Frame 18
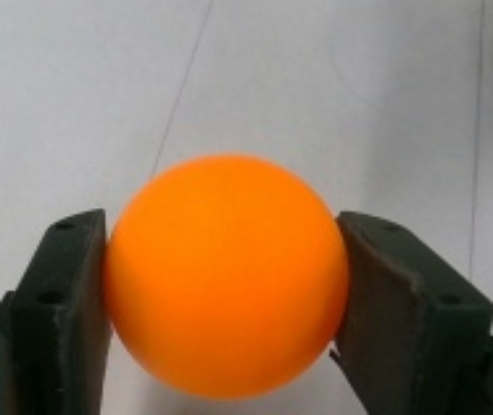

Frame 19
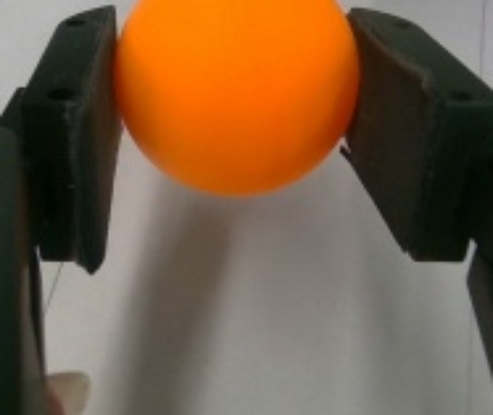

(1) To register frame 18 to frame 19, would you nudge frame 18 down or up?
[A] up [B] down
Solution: [A]
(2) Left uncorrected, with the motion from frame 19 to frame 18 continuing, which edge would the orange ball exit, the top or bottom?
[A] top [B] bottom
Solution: [B]
